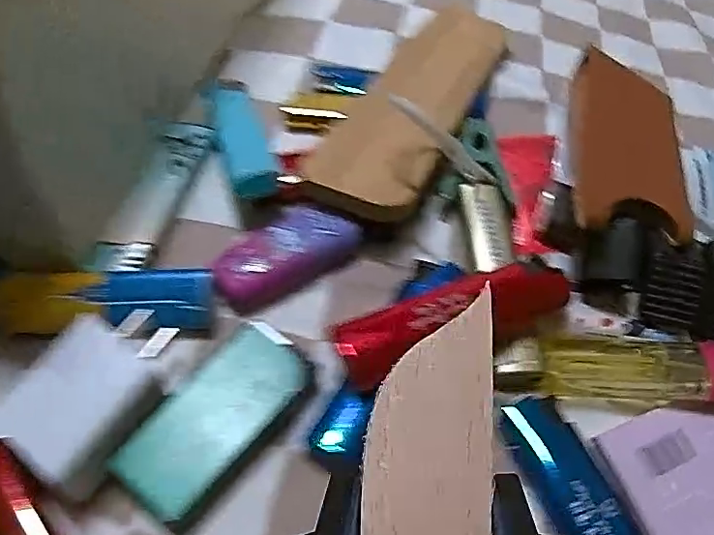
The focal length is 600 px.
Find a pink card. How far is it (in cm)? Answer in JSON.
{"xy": [428, 524], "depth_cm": 10.8}
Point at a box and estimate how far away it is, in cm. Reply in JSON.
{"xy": [33, 79], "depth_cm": 13.2}
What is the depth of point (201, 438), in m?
0.162
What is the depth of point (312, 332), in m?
0.197
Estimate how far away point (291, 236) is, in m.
0.201
